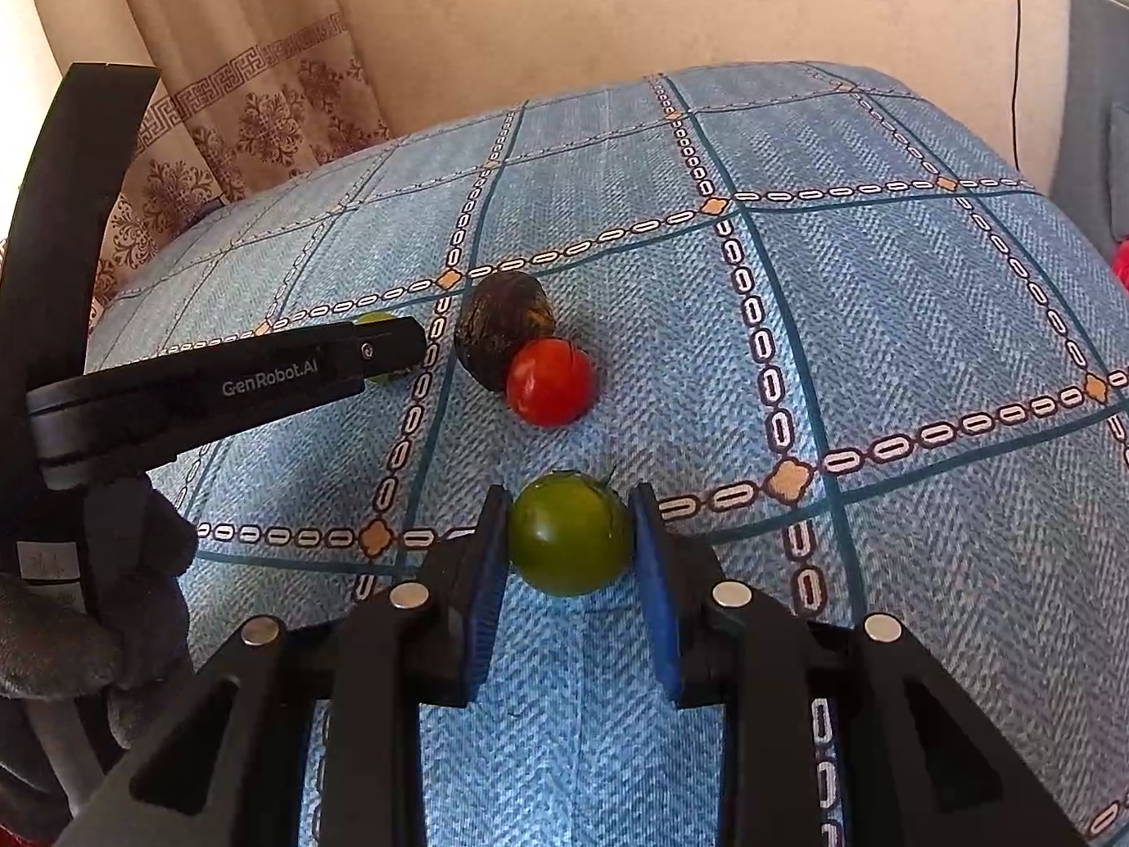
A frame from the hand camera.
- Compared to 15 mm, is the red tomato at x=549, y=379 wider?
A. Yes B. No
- A. Yes
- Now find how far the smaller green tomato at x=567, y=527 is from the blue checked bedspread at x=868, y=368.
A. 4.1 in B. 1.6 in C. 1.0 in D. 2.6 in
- A. 4.1 in
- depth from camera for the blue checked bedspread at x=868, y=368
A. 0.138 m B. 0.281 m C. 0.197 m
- A. 0.138 m
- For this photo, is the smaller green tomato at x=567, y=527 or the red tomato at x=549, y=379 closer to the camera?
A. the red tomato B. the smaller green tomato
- B. the smaller green tomato
